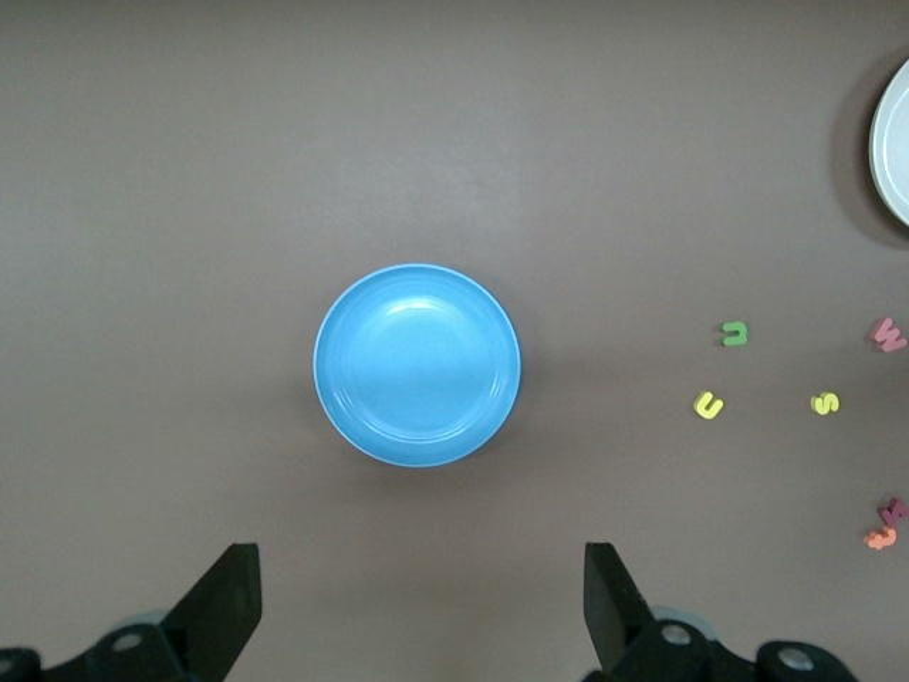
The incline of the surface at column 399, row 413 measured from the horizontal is 4 degrees.
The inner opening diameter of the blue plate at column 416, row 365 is 186 mm.
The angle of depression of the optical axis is 83 degrees.
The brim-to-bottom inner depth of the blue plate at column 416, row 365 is 19 mm.
